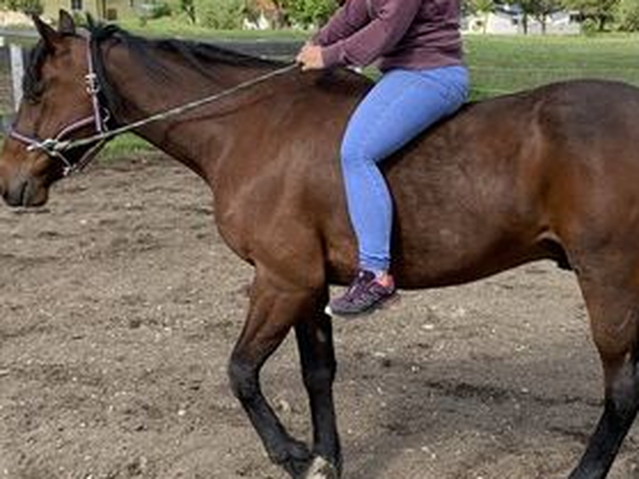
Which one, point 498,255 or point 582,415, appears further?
point 582,415

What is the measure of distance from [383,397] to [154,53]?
206 cm

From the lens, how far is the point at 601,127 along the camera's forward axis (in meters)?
3.41

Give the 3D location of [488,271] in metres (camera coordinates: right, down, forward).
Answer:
(0.65, 0.12, 3.76)

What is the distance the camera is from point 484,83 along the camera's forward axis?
2013 centimetres

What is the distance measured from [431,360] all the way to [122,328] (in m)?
1.90

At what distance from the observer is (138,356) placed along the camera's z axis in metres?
5.56

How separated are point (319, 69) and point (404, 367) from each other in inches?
82.3

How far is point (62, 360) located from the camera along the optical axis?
5513 mm

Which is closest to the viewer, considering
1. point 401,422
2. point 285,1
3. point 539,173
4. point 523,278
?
point 539,173

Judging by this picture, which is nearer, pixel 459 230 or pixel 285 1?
pixel 459 230

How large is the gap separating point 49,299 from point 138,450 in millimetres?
2530

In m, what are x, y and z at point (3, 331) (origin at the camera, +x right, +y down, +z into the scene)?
(-1.87, 0.53, 6.04)

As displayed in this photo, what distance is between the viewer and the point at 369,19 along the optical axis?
3.76m

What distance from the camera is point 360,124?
3.54 meters

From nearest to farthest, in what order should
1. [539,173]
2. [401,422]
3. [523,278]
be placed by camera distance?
[539,173]
[401,422]
[523,278]

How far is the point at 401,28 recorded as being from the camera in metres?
3.46

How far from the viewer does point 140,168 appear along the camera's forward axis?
480 inches

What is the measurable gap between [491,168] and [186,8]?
68579 millimetres

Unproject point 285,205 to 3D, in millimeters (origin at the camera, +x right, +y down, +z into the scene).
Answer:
(-125, -131, 3658)

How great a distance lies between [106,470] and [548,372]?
234 cm

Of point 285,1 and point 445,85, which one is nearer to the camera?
point 445,85

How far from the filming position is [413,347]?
18.6ft
